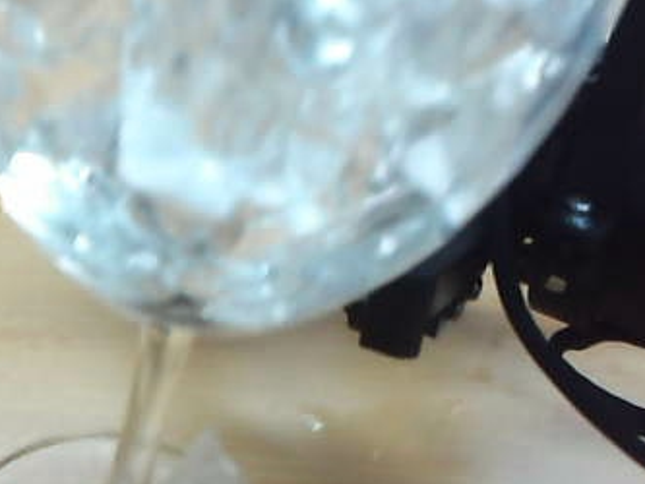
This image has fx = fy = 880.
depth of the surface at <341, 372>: 10.2 in
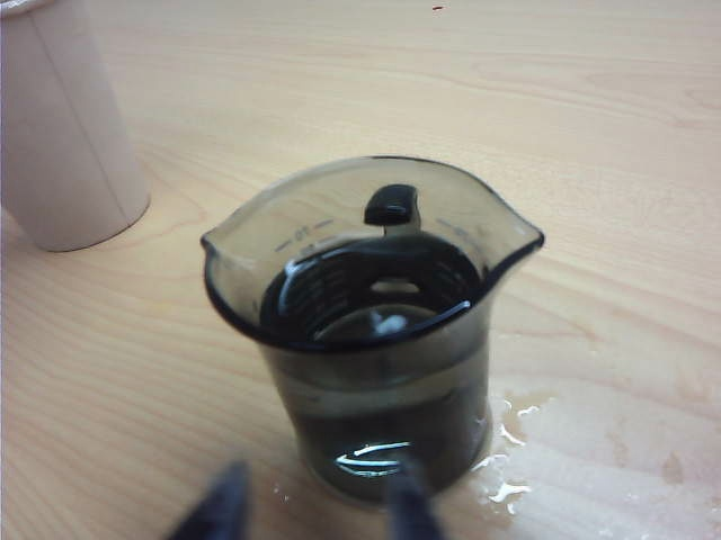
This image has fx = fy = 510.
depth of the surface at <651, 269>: 6.5 in
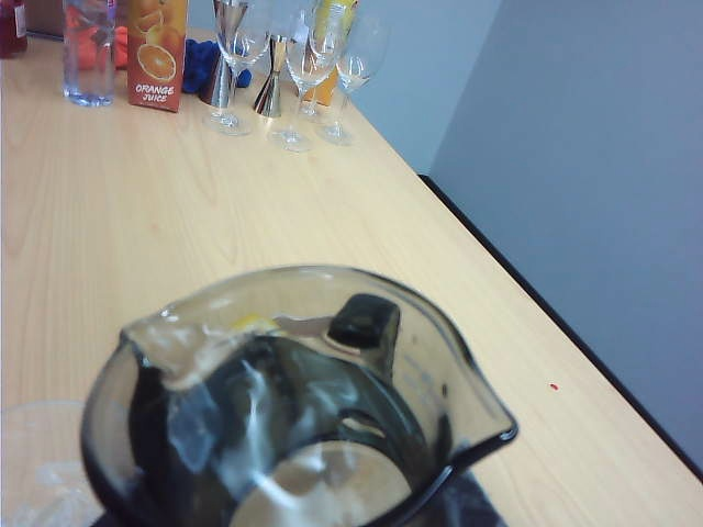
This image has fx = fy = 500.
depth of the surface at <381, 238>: 26.5 in
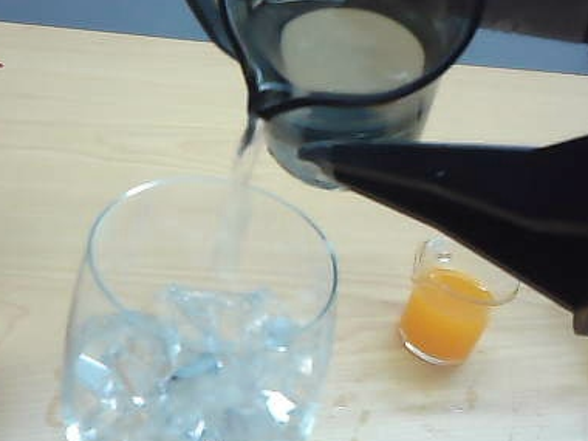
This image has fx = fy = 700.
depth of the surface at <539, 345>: 18.7 in
